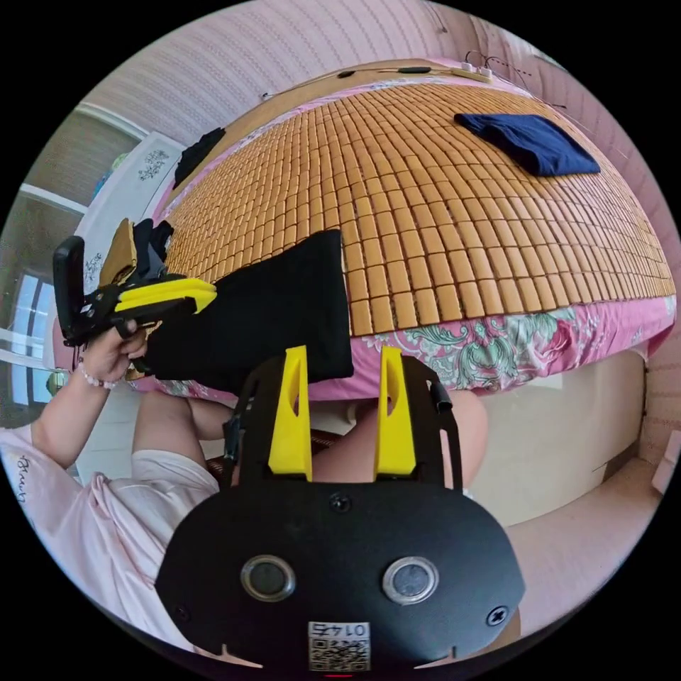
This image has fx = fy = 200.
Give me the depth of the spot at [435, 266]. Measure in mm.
224 millimeters or so.

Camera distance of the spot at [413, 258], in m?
About 0.236 meters.

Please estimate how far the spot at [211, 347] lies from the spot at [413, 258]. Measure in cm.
Just about 37.1 centimeters.

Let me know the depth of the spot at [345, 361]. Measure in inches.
Roughly 9.9 inches from the viewpoint.

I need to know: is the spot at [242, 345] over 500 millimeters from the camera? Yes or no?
no

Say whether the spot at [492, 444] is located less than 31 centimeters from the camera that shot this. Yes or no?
no

